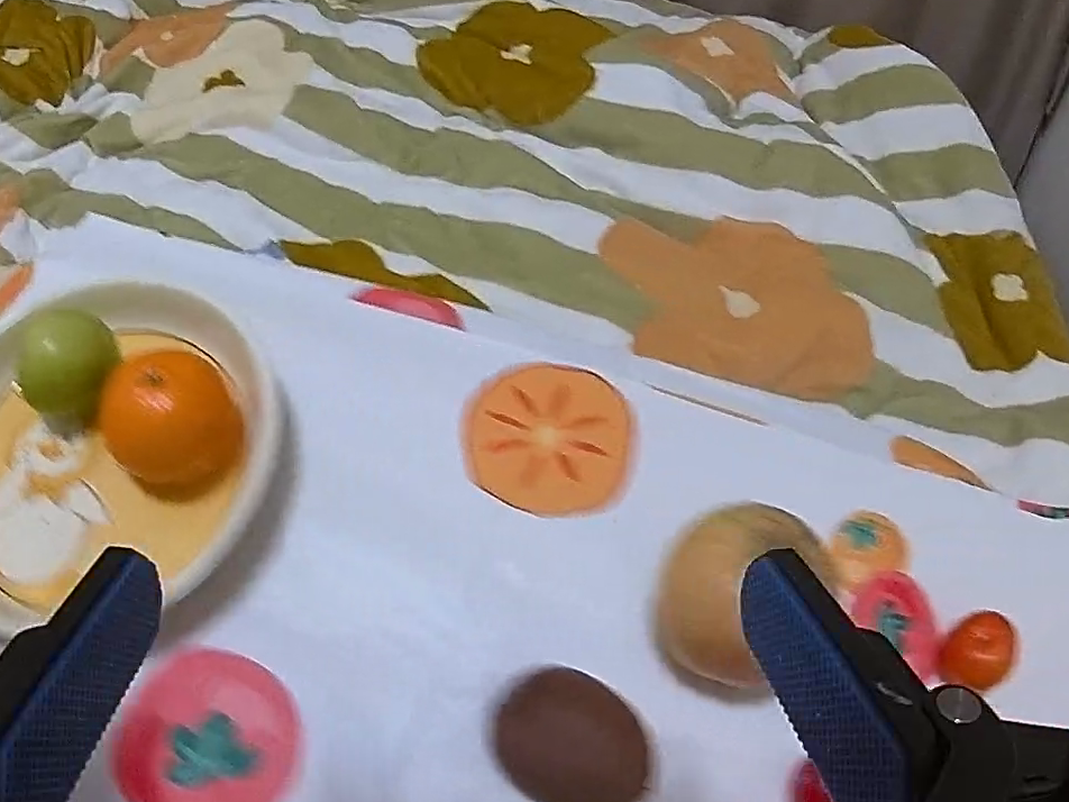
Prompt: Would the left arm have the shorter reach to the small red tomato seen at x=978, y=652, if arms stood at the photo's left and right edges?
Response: no

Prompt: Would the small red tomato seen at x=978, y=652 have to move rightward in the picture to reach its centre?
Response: no

